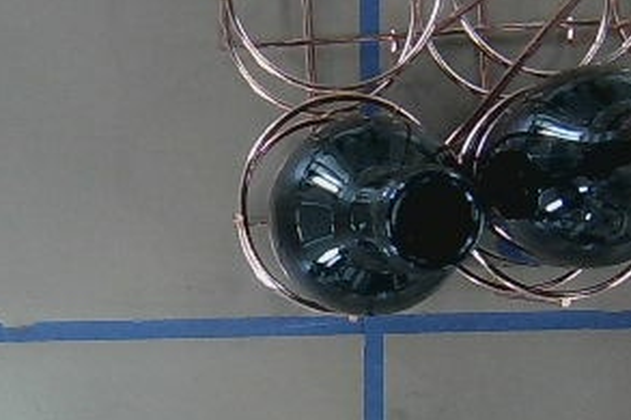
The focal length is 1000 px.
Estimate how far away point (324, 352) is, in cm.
51.2
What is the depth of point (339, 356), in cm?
51.2
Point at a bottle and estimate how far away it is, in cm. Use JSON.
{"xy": [401, 197], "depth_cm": 25.4}
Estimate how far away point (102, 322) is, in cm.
50.8
